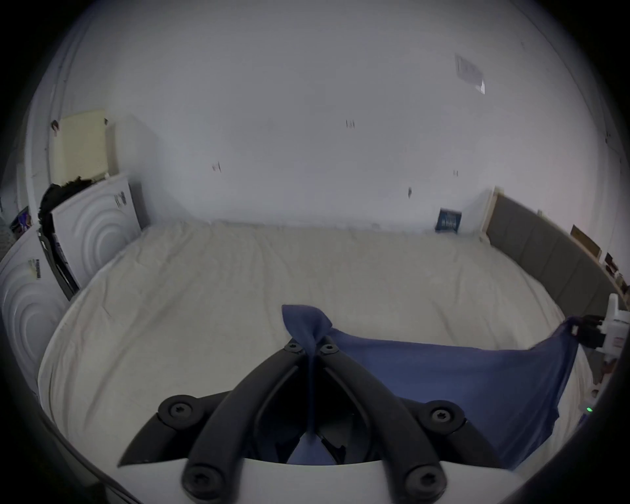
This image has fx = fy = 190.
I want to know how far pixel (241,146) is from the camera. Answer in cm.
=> The camera is separated from pixel (241,146) by 74.4 centimetres.
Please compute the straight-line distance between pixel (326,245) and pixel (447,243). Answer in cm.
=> The distance separating pixel (326,245) and pixel (447,243) is roughly 60.6 centimetres.
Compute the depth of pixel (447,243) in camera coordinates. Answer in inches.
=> The camera sees pixel (447,243) at a depth of 30.1 inches.
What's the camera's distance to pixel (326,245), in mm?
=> Pixel (326,245) is at a depth of 688 millimetres.
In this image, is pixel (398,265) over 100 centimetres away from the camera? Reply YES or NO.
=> NO.
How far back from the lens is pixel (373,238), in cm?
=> In camera coordinates, pixel (373,238) has a depth of 76.0 centimetres.
